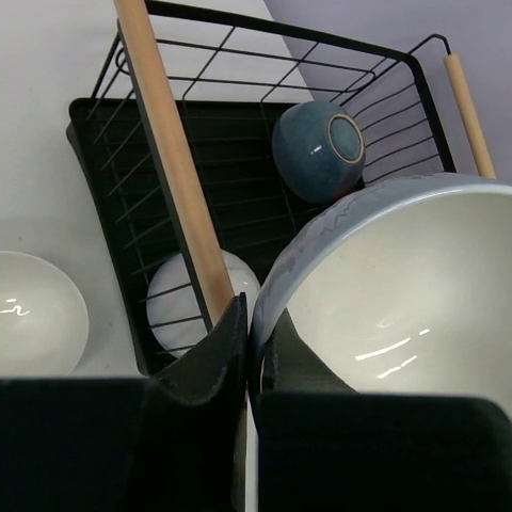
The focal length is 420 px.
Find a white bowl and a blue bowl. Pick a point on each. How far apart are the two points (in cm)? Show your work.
White bowl: at (438, 283), depth ≈ 16.9 cm
Blue bowl: at (318, 144), depth ≈ 51.3 cm
Difference across the image ≈ 15.1 cm
Depth difference = 51.3 - 16.9 = 34.4 cm
Distance = sqrt(difference across the image^2 + depth difference^2) = sqrt(15.1^2 + 34.4^2) = 37.6 cm
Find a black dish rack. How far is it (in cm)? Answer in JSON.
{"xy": [252, 84], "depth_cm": 54.2}
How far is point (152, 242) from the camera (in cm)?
44.2
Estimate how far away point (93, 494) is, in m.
0.028
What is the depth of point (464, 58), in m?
0.575
